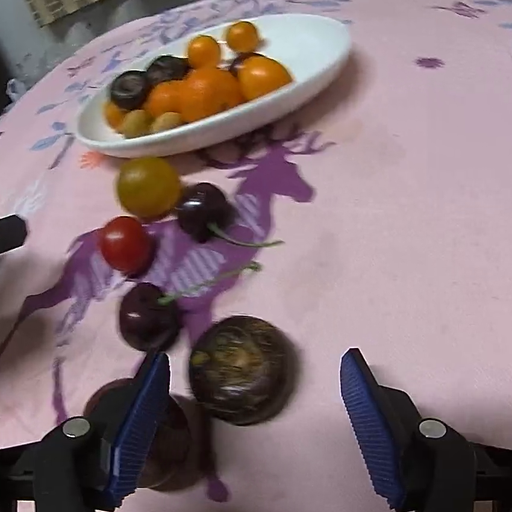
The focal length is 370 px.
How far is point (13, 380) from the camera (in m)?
0.175
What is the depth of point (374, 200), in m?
0.180
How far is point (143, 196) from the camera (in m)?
0.206
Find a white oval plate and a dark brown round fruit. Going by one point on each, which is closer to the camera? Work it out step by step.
White oval plate: pixel (314, 40), depth ≈ 30.5 cm
Dark brown round fruit: pixel (244, 371), depth ≈ 12.5 cm
Comparison: 12.5 < 30.5
Answer: dark brown round fruit
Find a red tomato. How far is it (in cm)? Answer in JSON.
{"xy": [127, 244], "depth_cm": 18.6}
